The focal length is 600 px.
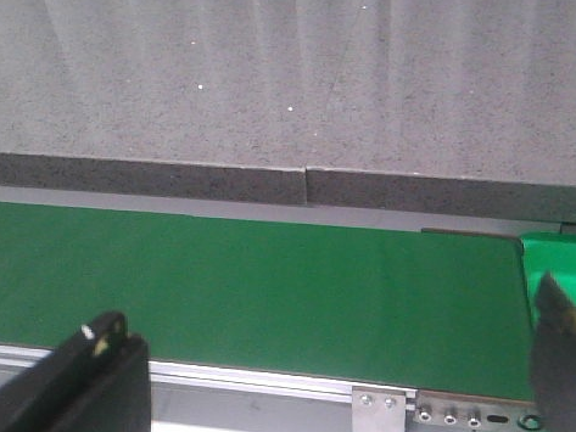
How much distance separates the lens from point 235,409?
450 millimetres

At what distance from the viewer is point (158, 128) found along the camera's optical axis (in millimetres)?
594

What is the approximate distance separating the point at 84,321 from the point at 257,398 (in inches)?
5.34

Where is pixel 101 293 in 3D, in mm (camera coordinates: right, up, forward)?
(-135, -56, 450)

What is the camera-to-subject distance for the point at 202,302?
0.44 metres

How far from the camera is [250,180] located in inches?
21.10

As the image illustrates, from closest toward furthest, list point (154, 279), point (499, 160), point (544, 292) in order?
point (544, 292), point (154, 279), point (499, 160)

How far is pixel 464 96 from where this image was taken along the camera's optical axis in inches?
24.20

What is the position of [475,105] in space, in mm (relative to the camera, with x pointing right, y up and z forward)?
(191, 113, 599)

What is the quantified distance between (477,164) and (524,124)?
91 mm

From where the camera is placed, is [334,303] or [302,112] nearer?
[334,303]

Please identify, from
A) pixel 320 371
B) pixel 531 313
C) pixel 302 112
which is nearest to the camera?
pixel 320 371

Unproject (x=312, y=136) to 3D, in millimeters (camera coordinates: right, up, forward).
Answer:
(23, 75, 566)

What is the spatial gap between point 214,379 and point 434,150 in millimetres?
279

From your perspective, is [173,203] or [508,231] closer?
[508,231]

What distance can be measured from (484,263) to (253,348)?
0.18 metres

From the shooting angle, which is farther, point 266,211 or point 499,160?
point 266,211

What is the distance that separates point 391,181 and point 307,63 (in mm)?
251

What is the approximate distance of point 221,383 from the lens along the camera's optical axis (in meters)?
0.40

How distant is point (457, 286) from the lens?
0.43m

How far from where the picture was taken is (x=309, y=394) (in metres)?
0.39

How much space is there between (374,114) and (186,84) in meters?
0.22

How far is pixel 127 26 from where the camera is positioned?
82.8 cm
